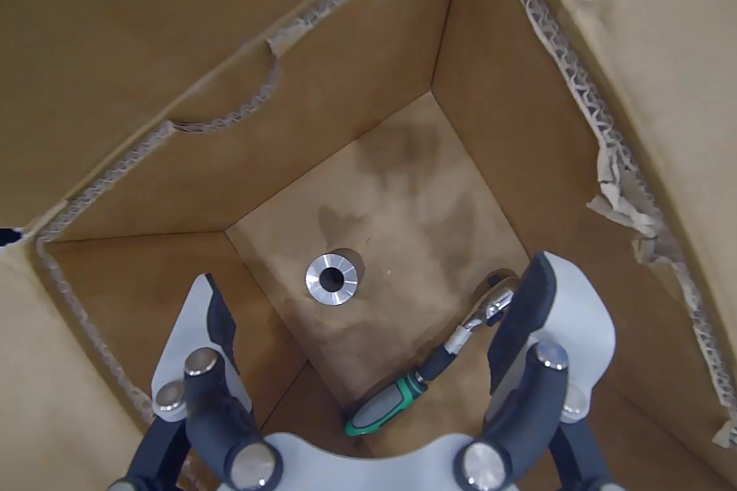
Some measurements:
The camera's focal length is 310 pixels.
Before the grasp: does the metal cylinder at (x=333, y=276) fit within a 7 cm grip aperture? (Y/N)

Y

